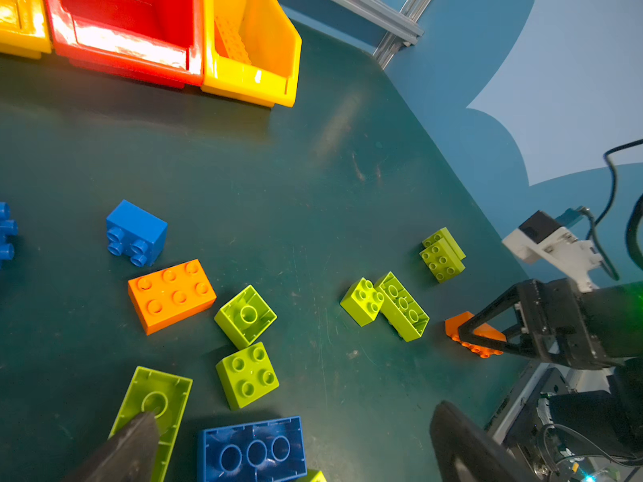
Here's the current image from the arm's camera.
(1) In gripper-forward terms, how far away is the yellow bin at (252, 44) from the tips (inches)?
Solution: The along-axis distance from the fingertips to the yellow bin at (252, 44) works out to 15.6 in.
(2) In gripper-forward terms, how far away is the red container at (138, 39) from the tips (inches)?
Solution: The along-axis distance from the fingertips to the red container at (138, 39) works out to 9.0 in.
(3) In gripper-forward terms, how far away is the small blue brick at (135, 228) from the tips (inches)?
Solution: The along-axis distance from the fingertips to the small blue brick at (135, 228) works out to 4.1 in.
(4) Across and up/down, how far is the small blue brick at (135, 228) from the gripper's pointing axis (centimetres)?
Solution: To line the gripper up with the small blue brick at (135, 228) in its own frame, it should move 9.9 cm to the left and 2.6 cm up.
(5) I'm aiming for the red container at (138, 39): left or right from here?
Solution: Relative to the end effector, the red container at (138, 39) falls on the left.
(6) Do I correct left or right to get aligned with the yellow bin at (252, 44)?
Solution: The yellow bin at (252, 44) is positioned to the gripper's left.
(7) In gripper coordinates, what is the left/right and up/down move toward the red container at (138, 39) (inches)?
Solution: The alignment correction needed for the red container at (138, 39) in the end effector's frame is 5.0 in to the left and 5.6 in up.
